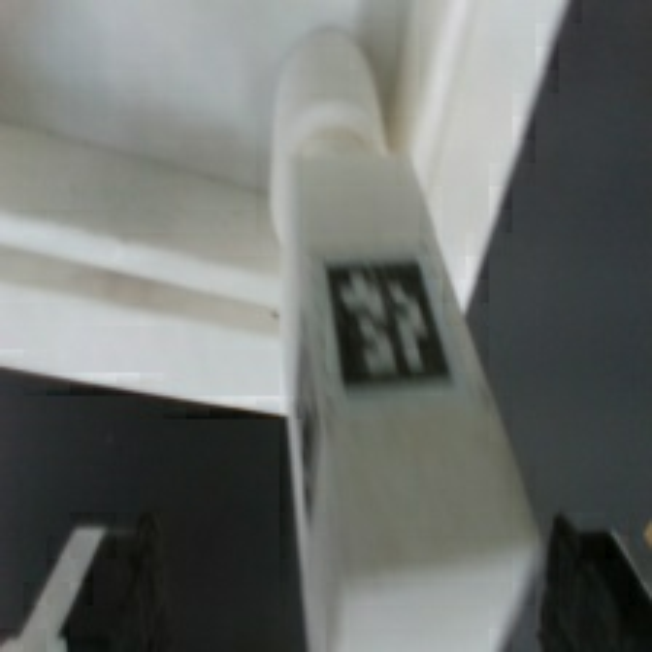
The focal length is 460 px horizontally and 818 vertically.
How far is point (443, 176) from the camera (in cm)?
12.8
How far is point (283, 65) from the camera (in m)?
0.14
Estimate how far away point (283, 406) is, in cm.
16.0
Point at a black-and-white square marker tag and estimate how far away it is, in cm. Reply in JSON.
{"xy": [385, 327], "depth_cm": 8.6}
